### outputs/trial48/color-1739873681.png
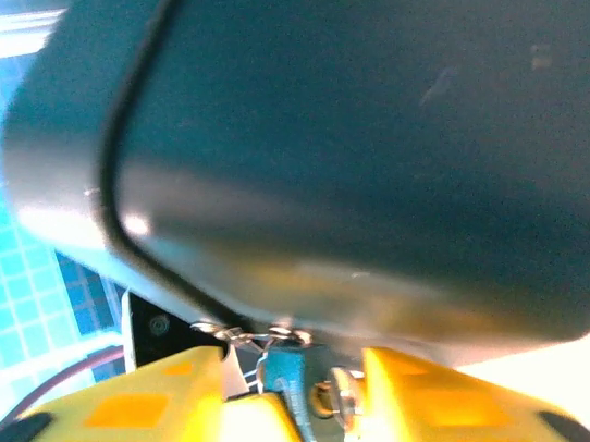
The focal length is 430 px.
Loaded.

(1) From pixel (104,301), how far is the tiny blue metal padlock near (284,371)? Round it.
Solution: 26 inches
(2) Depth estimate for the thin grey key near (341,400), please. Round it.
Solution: 4 inches
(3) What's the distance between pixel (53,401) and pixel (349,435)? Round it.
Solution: 3 inches
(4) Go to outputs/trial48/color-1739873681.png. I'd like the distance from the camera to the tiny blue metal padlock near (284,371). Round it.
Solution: 4 inches
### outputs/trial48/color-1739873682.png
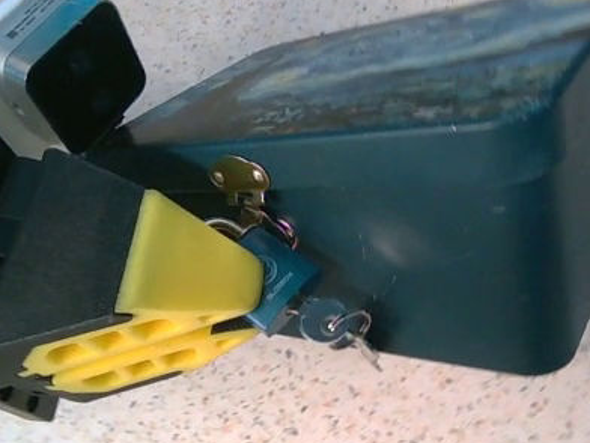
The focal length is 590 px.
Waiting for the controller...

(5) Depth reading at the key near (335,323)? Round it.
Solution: 7 inches
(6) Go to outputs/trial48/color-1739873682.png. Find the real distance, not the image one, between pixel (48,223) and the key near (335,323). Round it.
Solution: 3 inches
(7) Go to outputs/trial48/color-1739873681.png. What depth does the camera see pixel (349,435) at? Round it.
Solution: 4 inches
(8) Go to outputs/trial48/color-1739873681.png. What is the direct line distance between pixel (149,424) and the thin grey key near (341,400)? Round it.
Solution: 2 inches
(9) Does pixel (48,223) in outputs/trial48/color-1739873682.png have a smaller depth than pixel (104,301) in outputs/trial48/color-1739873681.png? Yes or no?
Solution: yes
